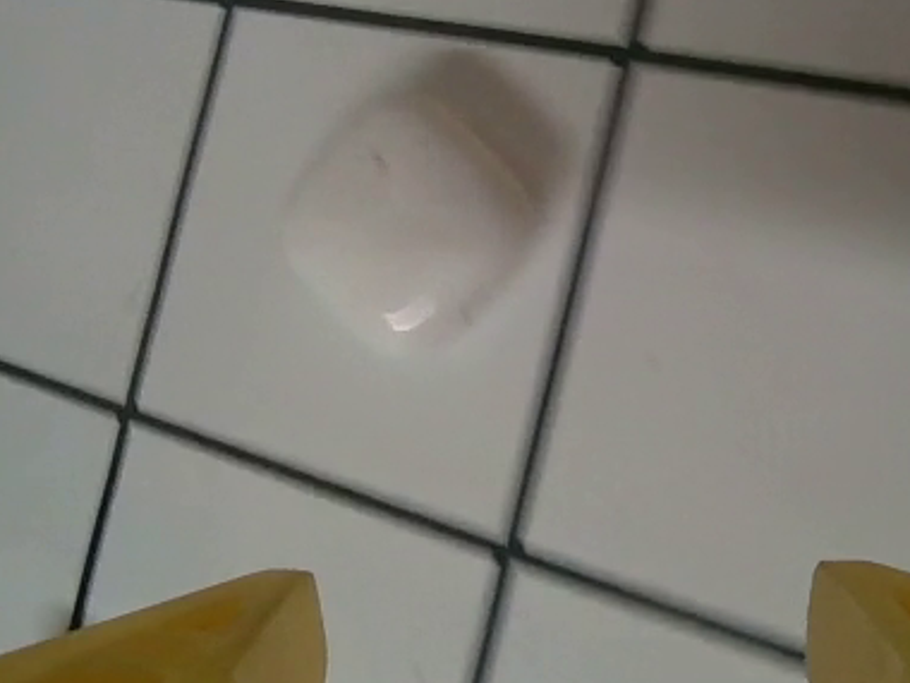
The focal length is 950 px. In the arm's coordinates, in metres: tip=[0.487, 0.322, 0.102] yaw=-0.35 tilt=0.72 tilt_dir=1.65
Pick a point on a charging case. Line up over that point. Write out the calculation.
Charging case: at (413, 221)
Going straight down, the gripper lands at: (721, 531)
Error right in the image ≈ -0.054 m
Error up in the image ≈ 0.059 m
Image right, in the arm's axes = (cos(yaw), sin(yaw)) = (cos(-0.35), sin(-0.35)) = (0.939, -0.343)
Image up, in the arm's axes = (-sin(yaw), cos(yaw)) = (0.343, 0.939)
Move = error right × image right + error up × image up = -0.054 × (0.939, -0.343) + 0.059 × (0.343, 0.939) = (-0.030, 0.074) m
New position = tip + move = (0.487, 0.322) + (-0.030, 0.074) = (0.457, 0.396) m
Length of the move = √((-0.030)² + 0.074²) = 0.080 m
Already lined up (within 0.02 m)? 0.080 ≥ 0.02, so no
